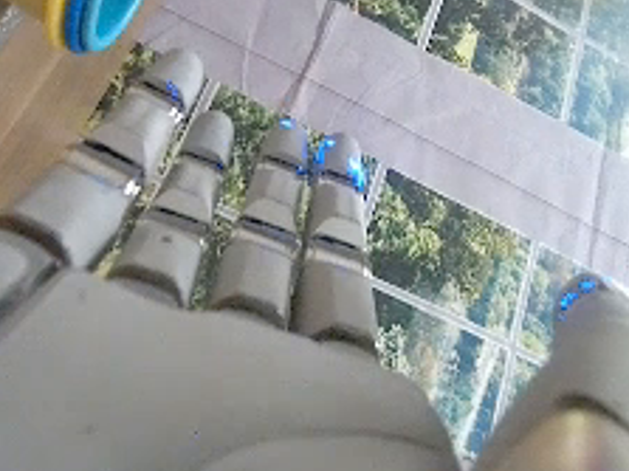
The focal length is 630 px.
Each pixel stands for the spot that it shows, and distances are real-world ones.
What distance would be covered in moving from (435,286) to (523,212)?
0.452ft

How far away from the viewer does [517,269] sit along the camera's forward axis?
2.254 ft

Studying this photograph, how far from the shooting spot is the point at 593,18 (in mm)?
793

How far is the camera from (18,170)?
18.69 inches

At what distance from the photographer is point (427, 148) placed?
0.691 meters

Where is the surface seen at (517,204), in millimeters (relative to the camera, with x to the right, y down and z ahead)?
(231, -35, 704)

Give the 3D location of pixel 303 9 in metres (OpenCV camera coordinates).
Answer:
(-0.012, -0.236, 0.688)

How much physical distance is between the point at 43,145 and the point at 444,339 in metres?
0.410

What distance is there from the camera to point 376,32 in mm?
707

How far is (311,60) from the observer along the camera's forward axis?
0.678 metres

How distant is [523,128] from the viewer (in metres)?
0.728

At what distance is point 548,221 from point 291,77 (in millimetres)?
327

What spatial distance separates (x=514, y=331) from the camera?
0.672 meters

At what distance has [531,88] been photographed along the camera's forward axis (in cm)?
74.3

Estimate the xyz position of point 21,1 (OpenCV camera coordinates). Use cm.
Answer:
(-12.6, -9.5, 27.1)
